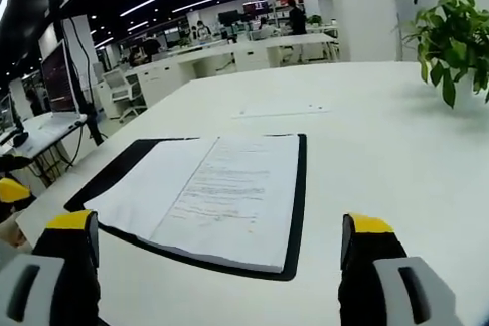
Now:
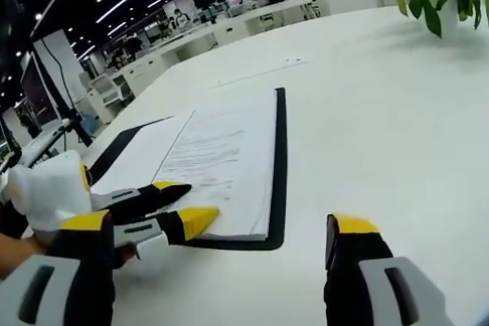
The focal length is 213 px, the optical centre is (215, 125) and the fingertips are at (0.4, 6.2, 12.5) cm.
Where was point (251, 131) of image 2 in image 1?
[275, 173]
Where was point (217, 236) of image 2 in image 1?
[238, 264]
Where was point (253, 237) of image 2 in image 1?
[270, 269]
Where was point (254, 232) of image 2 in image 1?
[272, 264]
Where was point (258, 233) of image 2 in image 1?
[275, 266]
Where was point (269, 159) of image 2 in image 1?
[289, 202]
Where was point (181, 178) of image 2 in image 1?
[205, 204]
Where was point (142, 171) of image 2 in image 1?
[162, 189]
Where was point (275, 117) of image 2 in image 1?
[296, 163]
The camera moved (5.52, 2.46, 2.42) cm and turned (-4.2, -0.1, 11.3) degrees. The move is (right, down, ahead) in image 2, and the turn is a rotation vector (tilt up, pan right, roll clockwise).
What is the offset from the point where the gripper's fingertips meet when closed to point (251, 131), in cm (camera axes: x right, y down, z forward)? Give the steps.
Match in image 1: (275, 173)
Lens distortion: too large to triangulate
Depth by eye ≈ 31.4 cm
Right of the camera = (x − centre x) × depth ÷ focal length = (251 − 215) × 31.4 ÷ 213 = 5.3 cm
Down from the camera = (y − centre y) × depth ÷ focal length = (131 − 125) × 31.4 ÷ 213 = 0.9 cm
Offset = (right, down, depth) − fingertips = (5.3, 0.9, 31.4) − (0.4, 6.2, 12.5) = (4.9, -5.3, 18.9) cm
If I closed now, would that point be between the fingertips? no
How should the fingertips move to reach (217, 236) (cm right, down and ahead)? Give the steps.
Match in image 1: (238, 264)
Lens distortion: too large to triangulate
Depth by eye ≈ 19.2 cm
Right of the camera ≈ 0.2 cm
Down from the camera ≈ 11.1 cm
Offset = (right, down, depth) − fingertips = (0.2, 11.1, 19.2) − (0.4, 6.2, 12.5) = (-0.2, 4.9, 6.7) cm
If I closed now, would that point be between the fingertips? no
